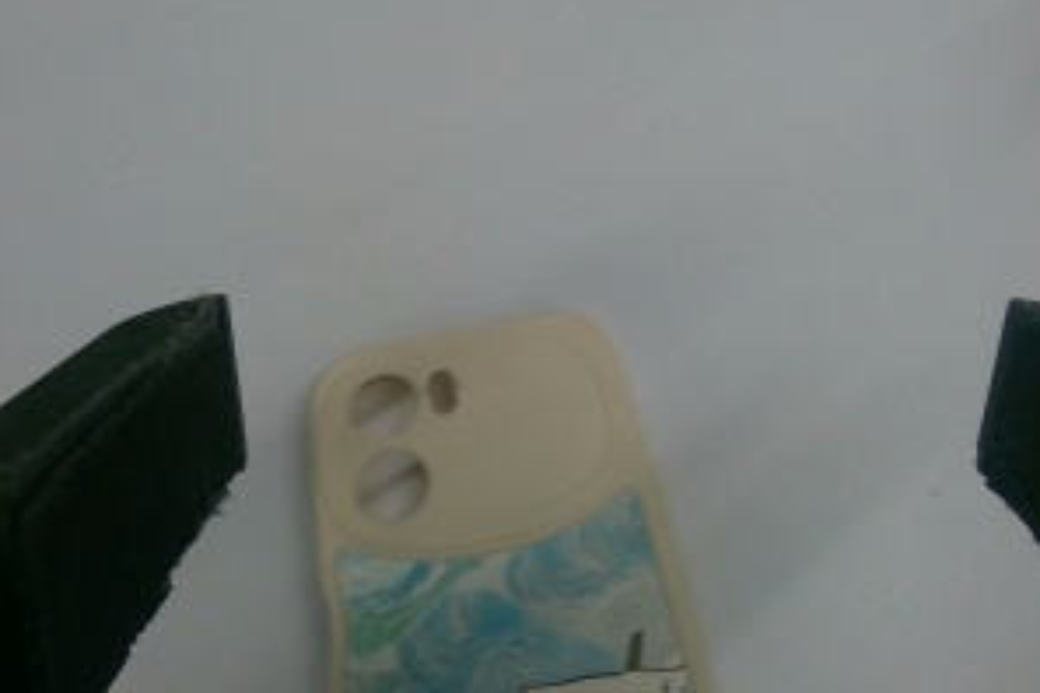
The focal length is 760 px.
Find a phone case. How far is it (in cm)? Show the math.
Location: (484, 432)
Edge pixels: (315, 534), (660, 499)
Span in pixels = sqrt((660 - 315)^2 + (534 - 499)^2) = 347 px
Real span ≈ 8.5 cm
Depth = focal length * real span / span in pixels = 760 * 8.5 / 347 = 18.6 cm
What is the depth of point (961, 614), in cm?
18.4
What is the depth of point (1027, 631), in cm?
18.2
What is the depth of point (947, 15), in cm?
29.4
